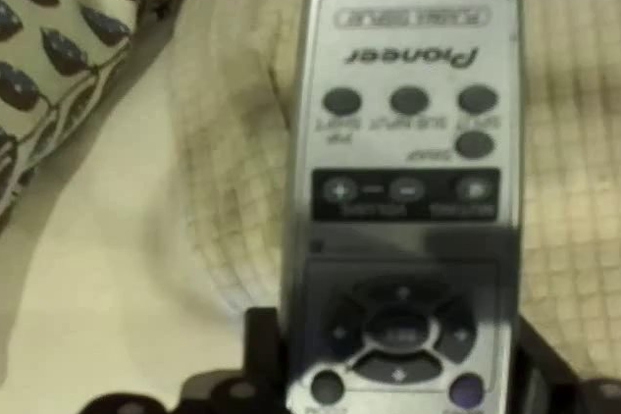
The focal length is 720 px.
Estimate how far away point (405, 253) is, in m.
0.146
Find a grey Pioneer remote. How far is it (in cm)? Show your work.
Position in the image: (401, 259)
Edges: (288, 211), (520, 217)
Size in the image = sqrt((520 - 288)^2 + (217 - 211)^2) = 232 px
True size ≈ 4.6 cm
Depth = focal length * true size / size in the image = 720 * 4.6 / 232 = 14.3 cm
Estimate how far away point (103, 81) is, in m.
0.241
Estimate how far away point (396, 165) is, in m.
0.145
